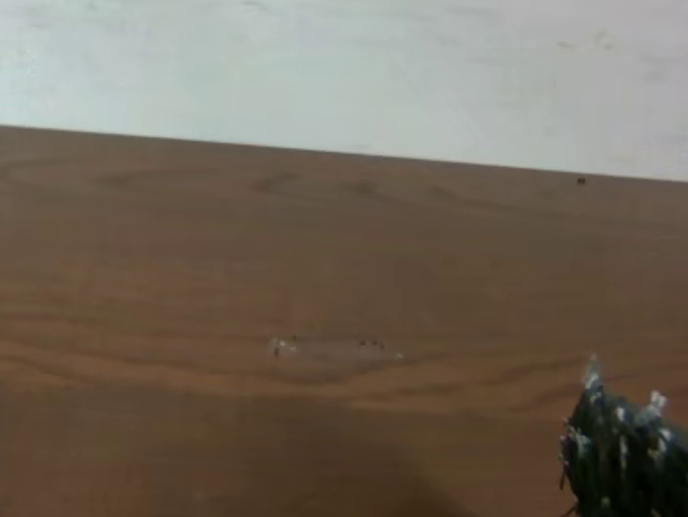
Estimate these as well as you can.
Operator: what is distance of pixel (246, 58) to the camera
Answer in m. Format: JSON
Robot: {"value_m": 0.554}
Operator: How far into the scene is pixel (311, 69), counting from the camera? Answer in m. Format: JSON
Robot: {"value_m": 0.567}
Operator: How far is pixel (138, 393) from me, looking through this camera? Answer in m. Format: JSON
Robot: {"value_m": 0.309}
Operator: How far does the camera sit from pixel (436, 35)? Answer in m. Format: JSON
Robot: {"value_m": 0.564}
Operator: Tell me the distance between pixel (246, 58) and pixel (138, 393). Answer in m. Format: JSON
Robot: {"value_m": 0.364}
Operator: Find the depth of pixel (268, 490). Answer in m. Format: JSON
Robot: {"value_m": 0.277}
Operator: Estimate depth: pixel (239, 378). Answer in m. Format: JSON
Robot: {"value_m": 0.331}
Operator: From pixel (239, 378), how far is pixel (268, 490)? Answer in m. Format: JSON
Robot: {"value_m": 0.072}
